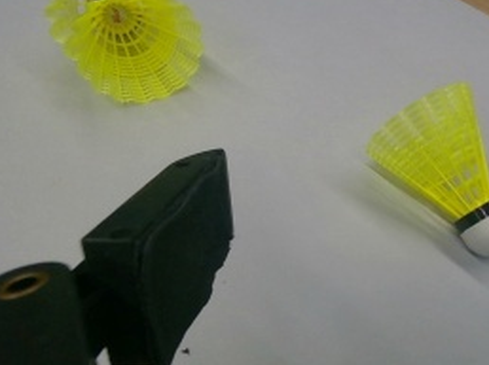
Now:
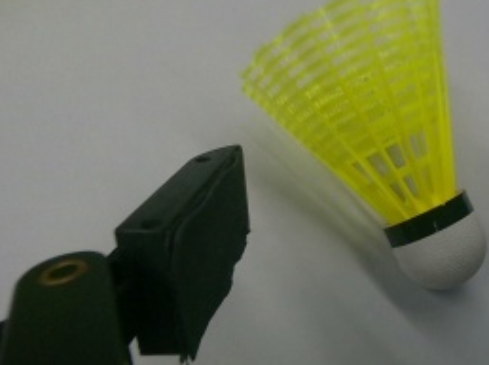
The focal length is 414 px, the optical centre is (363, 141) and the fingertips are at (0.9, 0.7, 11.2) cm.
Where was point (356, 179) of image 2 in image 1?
[437, 192]
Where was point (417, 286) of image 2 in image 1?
[472, 257]
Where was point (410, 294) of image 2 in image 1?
[468, 262]
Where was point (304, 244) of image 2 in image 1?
[402, 240]
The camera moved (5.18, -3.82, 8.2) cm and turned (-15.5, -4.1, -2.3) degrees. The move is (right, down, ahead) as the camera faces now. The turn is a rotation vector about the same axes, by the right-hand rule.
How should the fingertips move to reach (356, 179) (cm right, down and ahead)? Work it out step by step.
In image 1: (437, 192)
Lens distortion: small
With the camera's turn undone = (437, 192) rotated by (15.5, 4.1, 2.3) degrees = (469, 83)
Parallax in x = 469 − 356 = 113 px
Pixels from centre = 469 − 363 = 106 px
Depth = (focal length × move right − pixels from centre × move ahead) ÷ parallax = (414 × 5.18 − 106 × 8.2) ÷ 113 = (2144.52 − 869.2) ÷ 113 = 1275.32 ÷ 113 = 11.3 cm
Right of the camera = (x − centre x) × depth ÷ focal length = (356 − 363) × 11.3 ÷ 414 = -0.2 cm
Down from the camera = (y − centre y) × depth ÷ focal length = (179 − 141) × 11.3 ÷ 414 = 1.0 cm
Offset = (right, down, depth) − fingertips = (-0.2, 1.0, 11.3) − (0.9, 0.7, 11.2) = (-1.1, 0.3, 0.1) cm
If I closed now, would that point be between the fingertips? yes
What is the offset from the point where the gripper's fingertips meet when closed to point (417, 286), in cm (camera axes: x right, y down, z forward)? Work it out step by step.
In image 1: (472, 257)
Lens distortion: small
With the camera's turn undone = (472, 257) rotated by (15.5, 4.1, 2.3) degrees = (497, 148)
Parallax in y = 148 − 286 = -138 px
Pixels from centre = 148 − 141 = 7 px
Depth = (focal length × move down − pixels from centre × move ahead) ÷ parallax = (414 × (-3.82) − 7 × 8.2) ÷ (-138) = (-1581.48 − 57.4) ÷ (-138) = -1638.88 ÷ (-138) = 11.9 cm
Right of the camera = (x − centre x) × depth ÷ focal length = (417 − 363) × 11.9 ÷ 414 = 1.6 cm
Down from the camera = (y − centre y) × depth ÷ focal length = (286 − 141) × 11.9 ÷ 414 = 4.2 cm
Offset = (right, down, depth) − fingertips = (1.6, 4.2, 11.9) − (0.9, 0.7, 11.2) = (0.7, 3.5, 0.7) cm
If I closed now, would that point be between the fingertips? no
